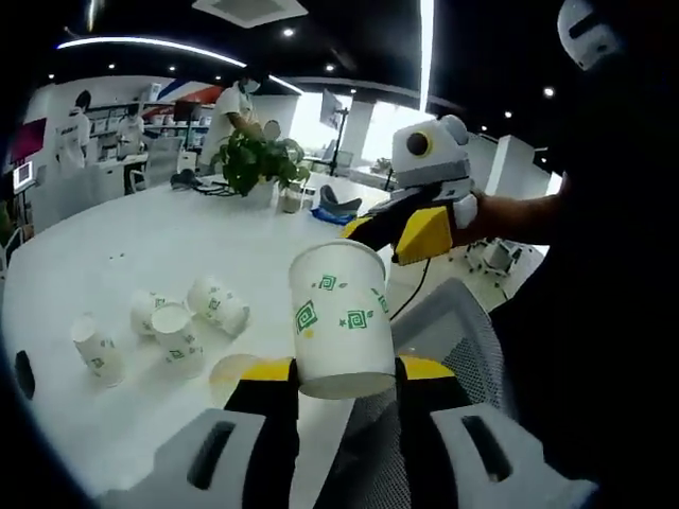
1. The white paper cup at pixel [340, 318] further away than point [466, 112]? Answer yes or no.
no
2. Point [487, 165] further away than point [503, 160]? Answer yes or no.
yes
3. Point [414, 310] further away than the potted plant at pixel [255, 164]? Answer yes or no.
no
4. Point [477, 136] further away than point [240, 262]? Answer yes or no.
yes
5. How far off is the potted plant at pixel [255, 164] from the white paper cup at pixel [340, 318]?
750 mm
6. Next, the distance between point [466, 112] and point [477, 136].
898 mm
